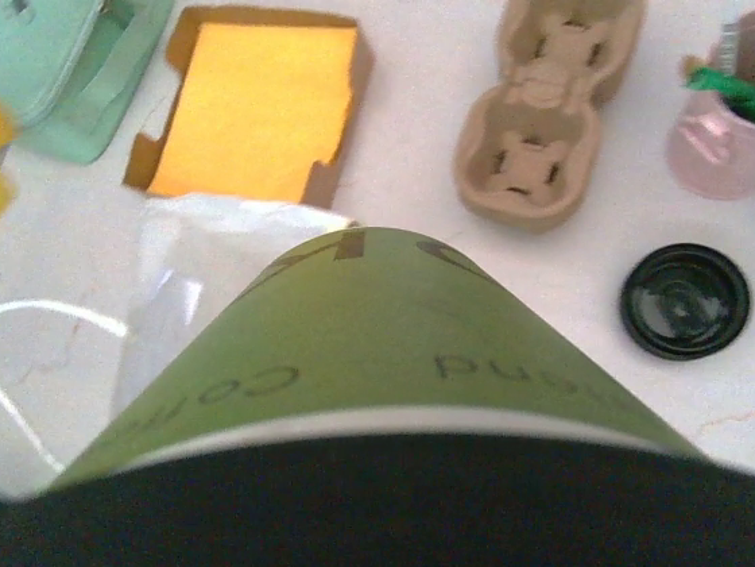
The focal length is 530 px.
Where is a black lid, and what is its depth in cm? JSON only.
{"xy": [686, 297], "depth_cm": 42.0}
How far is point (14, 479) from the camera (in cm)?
58.1
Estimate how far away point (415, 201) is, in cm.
51.7
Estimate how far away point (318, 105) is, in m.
0.534
